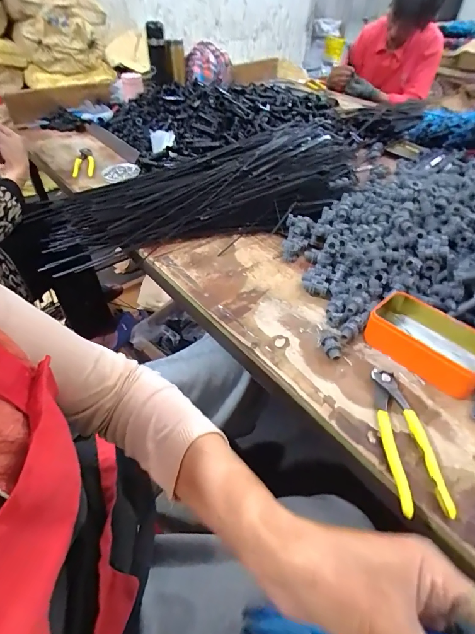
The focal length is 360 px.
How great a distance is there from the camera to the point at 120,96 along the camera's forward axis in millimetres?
1191

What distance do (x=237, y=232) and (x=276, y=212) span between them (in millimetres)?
85

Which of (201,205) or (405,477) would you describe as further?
(201,205)

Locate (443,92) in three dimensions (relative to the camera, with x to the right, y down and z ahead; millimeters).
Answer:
(1148, -1247, 1979)

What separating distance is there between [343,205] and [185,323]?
755mm

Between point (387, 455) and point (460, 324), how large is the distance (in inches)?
8.08

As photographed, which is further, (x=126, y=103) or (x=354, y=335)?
(x=126, y=103)

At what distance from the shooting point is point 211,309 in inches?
21.02

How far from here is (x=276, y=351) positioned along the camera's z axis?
0.48 metres

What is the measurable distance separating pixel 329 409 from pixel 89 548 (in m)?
0.30

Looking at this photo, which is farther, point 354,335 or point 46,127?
point 46,127

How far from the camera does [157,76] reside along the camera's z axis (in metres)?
1.21

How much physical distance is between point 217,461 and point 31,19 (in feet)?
7.39

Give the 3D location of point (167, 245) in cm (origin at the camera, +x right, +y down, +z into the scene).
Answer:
(-12.9, -13.1, 65.2)

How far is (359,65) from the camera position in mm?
1634

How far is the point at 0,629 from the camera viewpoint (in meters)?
0.19

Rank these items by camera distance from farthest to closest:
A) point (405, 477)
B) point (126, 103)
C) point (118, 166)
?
point (126, 103), point (118, 166), point (405, 477)

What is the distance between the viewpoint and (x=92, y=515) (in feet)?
1.32

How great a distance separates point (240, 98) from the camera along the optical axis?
99.8 centimetres

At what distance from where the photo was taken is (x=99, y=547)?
0.38 metres

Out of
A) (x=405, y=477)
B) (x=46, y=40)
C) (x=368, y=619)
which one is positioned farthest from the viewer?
(x=46, y=40)

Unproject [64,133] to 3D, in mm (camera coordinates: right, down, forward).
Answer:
(-510, -540, 1048)

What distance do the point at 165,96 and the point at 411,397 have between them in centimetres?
105.9
